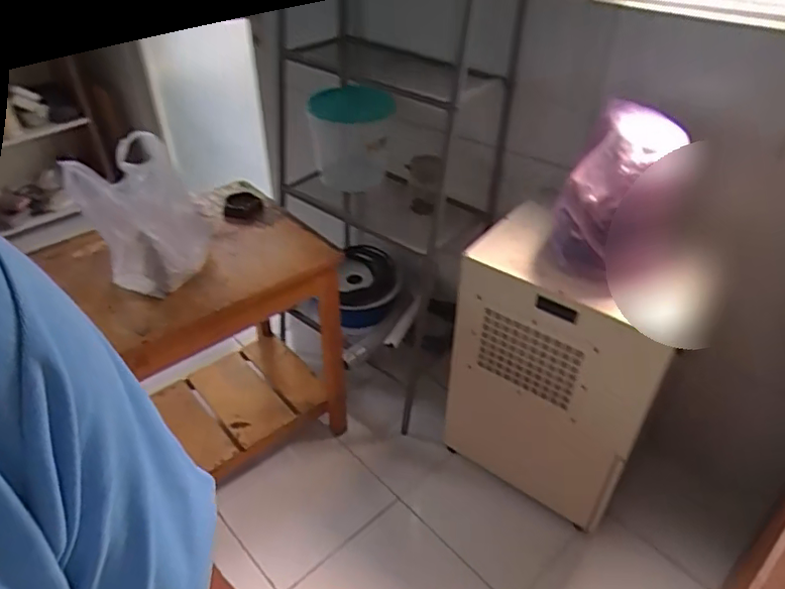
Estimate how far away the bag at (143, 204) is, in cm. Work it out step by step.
Endpoints: (118, 143), (189, 280)
Physical size: about 30.2 cm
Size in pixels = sqrt((189 - 118)^2 + (280 - 143)^2) = 154 px
Focal length: about 580 px
Depth = focal length * physical size / size in pixels = 580 * 30.2 / 154 = 113.7 cm
